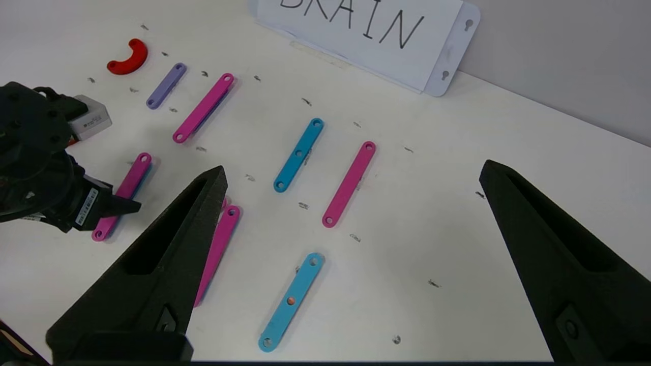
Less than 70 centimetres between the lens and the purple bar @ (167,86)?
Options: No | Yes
Yes
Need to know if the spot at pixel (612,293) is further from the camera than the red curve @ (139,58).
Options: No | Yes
No
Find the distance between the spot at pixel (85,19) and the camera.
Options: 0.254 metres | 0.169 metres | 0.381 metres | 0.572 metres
0.572 metres
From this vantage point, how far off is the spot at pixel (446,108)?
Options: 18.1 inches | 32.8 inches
18.1 inches
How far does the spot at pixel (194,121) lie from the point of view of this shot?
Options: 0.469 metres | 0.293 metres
0.469 metres
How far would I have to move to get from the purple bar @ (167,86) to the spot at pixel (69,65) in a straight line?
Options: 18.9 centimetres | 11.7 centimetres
18.9 centimetres
